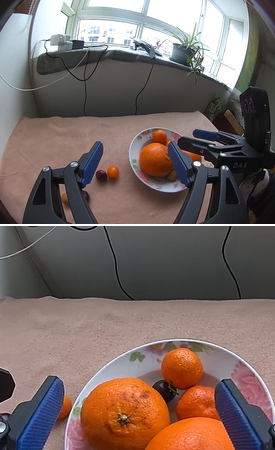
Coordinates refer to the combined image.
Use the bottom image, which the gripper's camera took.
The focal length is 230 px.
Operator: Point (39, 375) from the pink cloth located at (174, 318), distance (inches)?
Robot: approx. 8in
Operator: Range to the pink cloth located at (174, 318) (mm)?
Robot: approx. 294mm
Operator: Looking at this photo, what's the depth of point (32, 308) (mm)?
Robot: approx. 414mm
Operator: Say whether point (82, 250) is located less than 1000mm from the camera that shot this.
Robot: yes
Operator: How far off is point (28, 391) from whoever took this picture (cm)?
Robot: approx. 28cm
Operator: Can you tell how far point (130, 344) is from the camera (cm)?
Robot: approx. 29cm
